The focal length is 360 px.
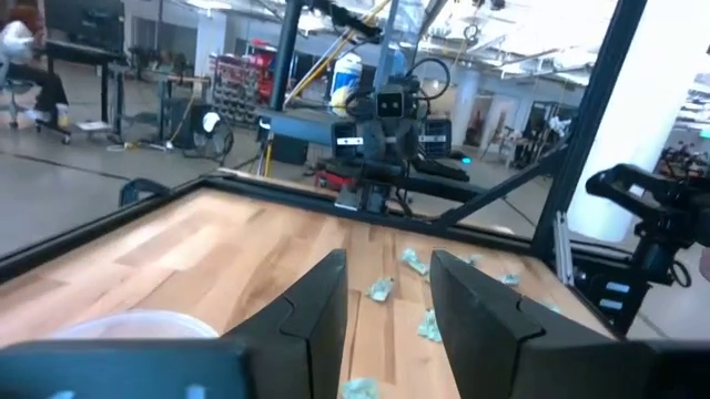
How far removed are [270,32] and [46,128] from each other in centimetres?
233.8

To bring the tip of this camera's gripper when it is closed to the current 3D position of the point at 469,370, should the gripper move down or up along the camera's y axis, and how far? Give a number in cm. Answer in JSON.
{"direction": "down", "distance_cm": 1.8}

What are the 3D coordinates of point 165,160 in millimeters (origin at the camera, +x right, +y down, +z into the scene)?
(-1714, -380, 3183)

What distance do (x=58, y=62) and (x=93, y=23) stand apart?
496 mm

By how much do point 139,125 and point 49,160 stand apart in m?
1.026

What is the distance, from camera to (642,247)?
2.229 ft

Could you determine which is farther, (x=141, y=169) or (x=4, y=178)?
(x=141, y=169)

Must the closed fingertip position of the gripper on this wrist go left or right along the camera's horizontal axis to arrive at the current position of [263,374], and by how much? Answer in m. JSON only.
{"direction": "left", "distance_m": 0.020}

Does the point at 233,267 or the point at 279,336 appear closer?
the point at 279,336

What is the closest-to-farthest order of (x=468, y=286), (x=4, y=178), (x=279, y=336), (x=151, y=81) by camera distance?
(x=279, y=336) → (x=468, y=286) → (x=4, y=178) → (x=151, y=81)

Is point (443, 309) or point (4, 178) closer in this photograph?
point (443, 309)

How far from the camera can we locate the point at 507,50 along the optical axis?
3.679 metres

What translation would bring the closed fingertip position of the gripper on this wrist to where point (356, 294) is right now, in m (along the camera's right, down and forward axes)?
(-0.012, 0.094, 0.334)

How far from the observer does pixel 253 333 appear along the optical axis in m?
0.060

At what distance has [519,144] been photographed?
3.794 m

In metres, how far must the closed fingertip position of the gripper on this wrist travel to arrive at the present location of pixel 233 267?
0.373

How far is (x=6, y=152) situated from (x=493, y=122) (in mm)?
4226

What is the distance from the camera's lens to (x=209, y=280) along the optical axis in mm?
406

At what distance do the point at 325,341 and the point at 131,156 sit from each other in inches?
142.01

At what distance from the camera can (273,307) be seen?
0.069 m

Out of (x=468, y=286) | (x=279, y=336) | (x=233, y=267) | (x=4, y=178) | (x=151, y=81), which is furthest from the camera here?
(x=151, y=81)

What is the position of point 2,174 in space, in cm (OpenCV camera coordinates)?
(-234.9, -18.6, 235.3)

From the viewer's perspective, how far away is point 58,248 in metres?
0.393

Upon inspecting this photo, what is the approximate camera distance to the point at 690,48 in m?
1.962

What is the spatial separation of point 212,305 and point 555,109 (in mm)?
4222

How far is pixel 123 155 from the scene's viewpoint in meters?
3.065

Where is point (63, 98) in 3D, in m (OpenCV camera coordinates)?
(-2.704, -0.962, 3.263)
